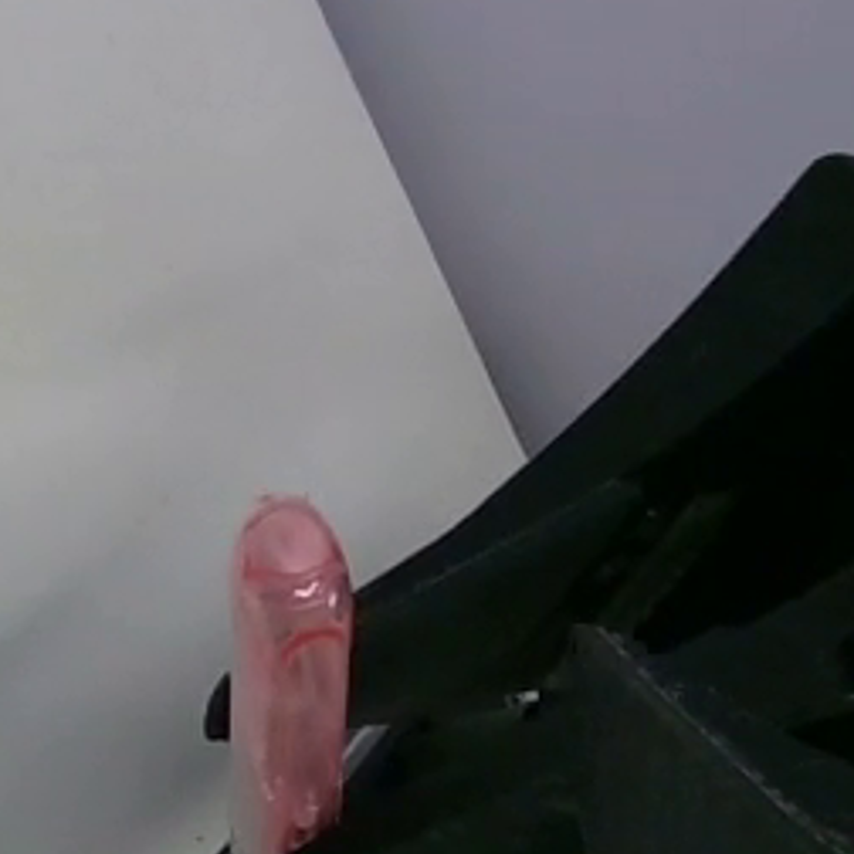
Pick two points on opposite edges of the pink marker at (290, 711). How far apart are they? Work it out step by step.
Actual size ≈ 1.4 cm
Endpoints: (232, 711), (347, 711)
Apparent size = 347 - 232 = 115 px
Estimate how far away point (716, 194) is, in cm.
70.4
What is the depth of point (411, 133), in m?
0.772
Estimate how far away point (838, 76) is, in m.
0.656
